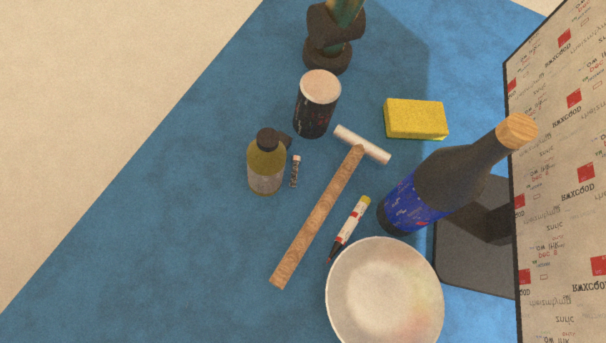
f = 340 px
sensor-to-marker located at (x=349, y=226) distance - 548 mm.
the bowl located at (x=384, y=294) distance to camera - 525 mm.
camera-to-spot at (x=465, y=336) distance - 520 mm.
excess range of the bolt located at (x=294, y=170) relative to the bottle located at (x=451, y=178) - 194 mm.
distance from camera to the spot at (x=62, y=207) - 1398 mm.
the spot at (x=348, y=46) vs the spot at (x=265, y=302) depth delta - 175 mm.
sensor-to-spot at (x=389, y=292) distance - 527 mm.
